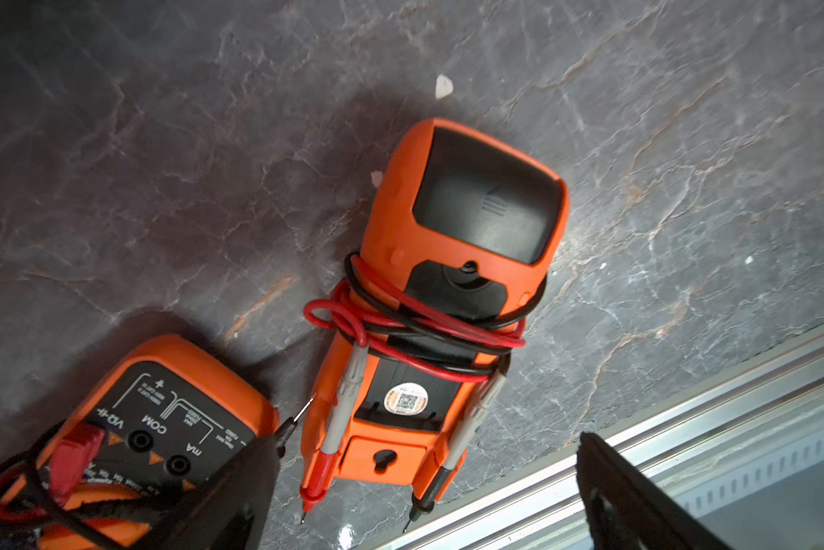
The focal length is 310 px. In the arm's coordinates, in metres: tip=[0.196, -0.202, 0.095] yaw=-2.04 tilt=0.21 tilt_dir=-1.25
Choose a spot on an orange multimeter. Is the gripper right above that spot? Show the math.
Orange multimeter: at (469, 214)
Going straight down, the gripper lands at: (410, 367)
Gap right in the picture: about 0.022 m
Gap up in the picture: about 0.062 m
Picture right, in the arm's axes = (cos(yaw), sin(yaw)) = (cos(-2.04), sin(-2.04)) = (-0.452, -0.892)
Picture up, in the arm's axes = (-sin(yaw), cos(yaw)) = (0.892, -0.452)
Move = gap right * picture right + gap up * picture up = 0.022 * (-0.452, -0.892) + 0.062 * (0.892, -0.452) = (0.045, -0.048) m
Goal = tip + move = (0.196, -0.202) + (0.045, -0.048) = (0.241, -0.250) m
Length of the move = sqrt(0.045^2 + (-0.048)^2) = 0.066 m
Lined up (within 0.02 m)? 0.066 >= 0.02, so no
